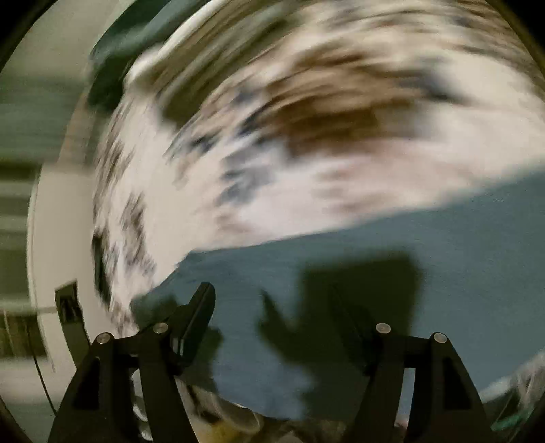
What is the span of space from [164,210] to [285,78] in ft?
0.873

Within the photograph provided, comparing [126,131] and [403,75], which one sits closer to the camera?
[403,75]

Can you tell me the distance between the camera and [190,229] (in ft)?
0.875

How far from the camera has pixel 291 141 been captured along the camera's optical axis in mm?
180

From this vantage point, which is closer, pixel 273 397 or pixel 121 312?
pixel 273 397

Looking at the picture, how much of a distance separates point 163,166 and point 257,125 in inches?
8.16

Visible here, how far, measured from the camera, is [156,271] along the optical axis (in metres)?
0.331

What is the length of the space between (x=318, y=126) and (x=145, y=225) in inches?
13.92

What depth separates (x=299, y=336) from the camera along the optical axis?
178mm

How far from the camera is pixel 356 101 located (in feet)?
0.469

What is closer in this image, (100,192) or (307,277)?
(307,277)

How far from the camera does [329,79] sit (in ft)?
0.502

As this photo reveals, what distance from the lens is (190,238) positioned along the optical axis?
0.267m

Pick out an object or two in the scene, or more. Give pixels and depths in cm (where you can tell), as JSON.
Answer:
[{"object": "pants", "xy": [442, 245]}, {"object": "cream patterned cover", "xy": [306, 153], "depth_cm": 17.2}]

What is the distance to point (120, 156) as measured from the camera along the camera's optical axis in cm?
48.4

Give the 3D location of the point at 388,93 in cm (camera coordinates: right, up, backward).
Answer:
(9.7, 11.3, -12.6)

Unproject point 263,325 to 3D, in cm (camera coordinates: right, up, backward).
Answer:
(-0.7, -9.9, -20.0)

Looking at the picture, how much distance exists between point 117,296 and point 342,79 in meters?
0.711
